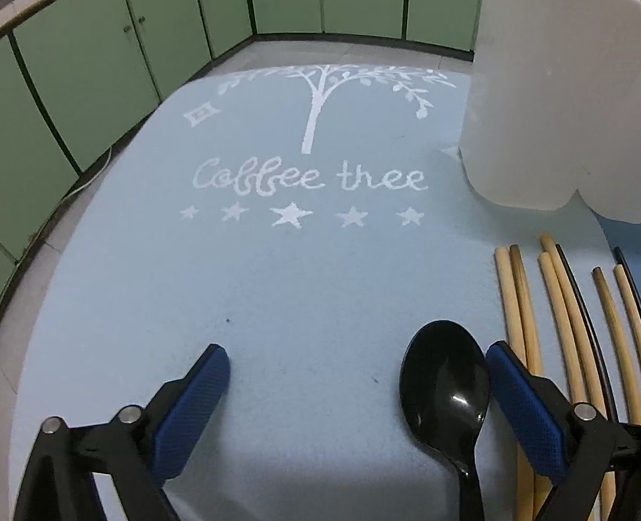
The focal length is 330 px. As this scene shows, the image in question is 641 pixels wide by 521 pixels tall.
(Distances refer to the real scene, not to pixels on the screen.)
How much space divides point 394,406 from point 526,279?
0.257 ft

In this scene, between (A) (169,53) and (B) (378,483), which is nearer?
(B) (378,483)

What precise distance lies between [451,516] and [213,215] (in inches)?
6.54

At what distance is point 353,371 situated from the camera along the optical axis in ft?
0.363

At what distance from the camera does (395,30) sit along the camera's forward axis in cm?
136.0

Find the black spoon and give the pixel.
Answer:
[445,385]

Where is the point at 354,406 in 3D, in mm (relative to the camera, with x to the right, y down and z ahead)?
(11, 51, 103)

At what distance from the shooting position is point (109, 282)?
14.2cm

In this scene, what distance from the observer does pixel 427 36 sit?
1.314 metres

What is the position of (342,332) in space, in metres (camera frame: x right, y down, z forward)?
(0.008, 0.027, 0.119)

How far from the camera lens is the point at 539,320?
0.111 meters

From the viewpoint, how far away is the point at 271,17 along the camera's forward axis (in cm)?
151.6

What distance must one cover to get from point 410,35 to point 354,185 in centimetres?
170.9

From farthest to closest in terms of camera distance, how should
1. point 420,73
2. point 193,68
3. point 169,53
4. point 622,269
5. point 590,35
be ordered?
point 193,68 > point 169,53 > point 420,73 > point 622,269 > point 590,35

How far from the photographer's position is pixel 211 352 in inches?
4.21

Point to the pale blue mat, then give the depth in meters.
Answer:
(278,290), 0.131 meters

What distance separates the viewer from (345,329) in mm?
120

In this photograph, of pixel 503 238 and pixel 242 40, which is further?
pixel 242 40

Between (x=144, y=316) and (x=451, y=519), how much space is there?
0.480ft
